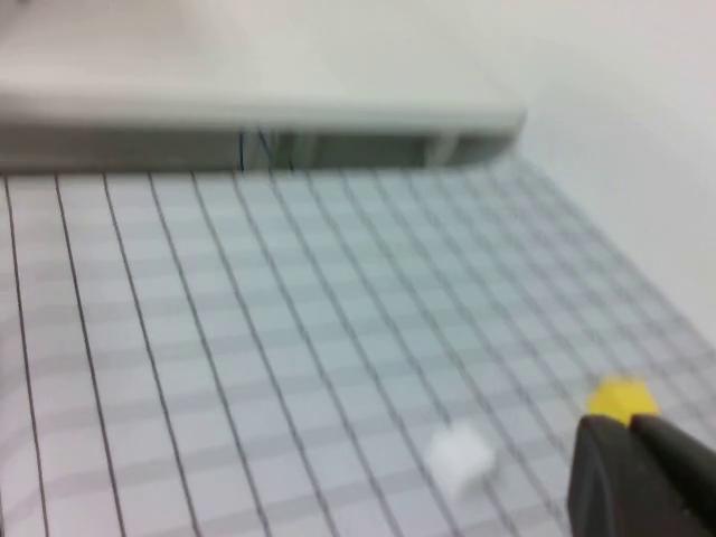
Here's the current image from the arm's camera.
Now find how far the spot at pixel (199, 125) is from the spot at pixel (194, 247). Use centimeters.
Roughly 19.6 cm
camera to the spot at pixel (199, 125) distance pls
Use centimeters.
Roughly 69.5 cm
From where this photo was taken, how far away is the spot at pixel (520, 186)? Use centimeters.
Roughly 75.5 cm
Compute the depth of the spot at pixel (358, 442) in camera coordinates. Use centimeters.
Roughly 45.1 cm
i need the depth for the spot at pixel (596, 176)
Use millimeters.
Roughly 701 mm
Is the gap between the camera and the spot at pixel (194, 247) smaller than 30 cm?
No
